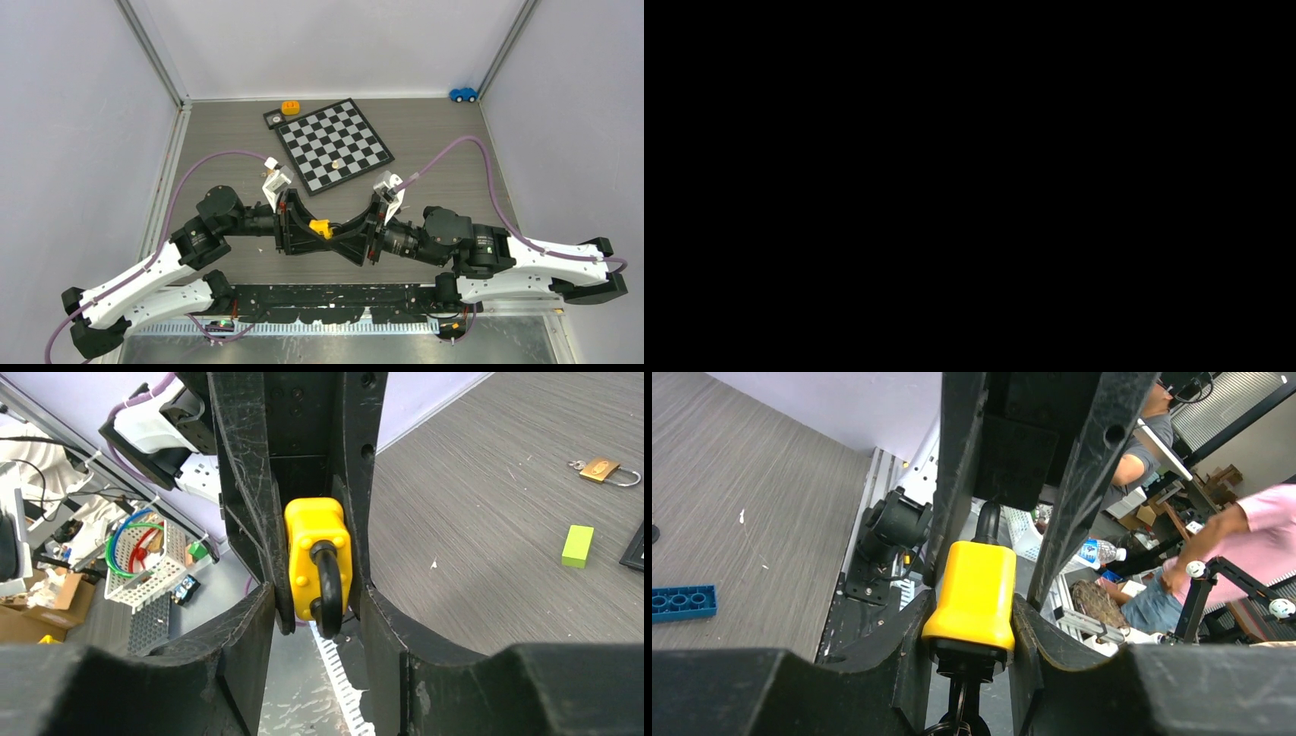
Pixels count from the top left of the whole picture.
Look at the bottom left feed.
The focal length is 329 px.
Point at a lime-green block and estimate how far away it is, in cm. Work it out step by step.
Location: (580, 545)
Endpoints: (572, 567), (582, 525)
Size in the image = sqrt((582 - 572)^2 + (567 - 525)^2) = 43 px
True size ≈ 5.6 cm
Depth = focal length * true size / size in the image = 329 * 5.6 / 43 = 42.8 cm
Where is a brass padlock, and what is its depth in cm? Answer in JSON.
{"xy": [600, 471], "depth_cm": 46.4}
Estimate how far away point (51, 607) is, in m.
2.499
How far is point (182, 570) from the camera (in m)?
0.833
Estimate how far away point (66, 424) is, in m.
0.556
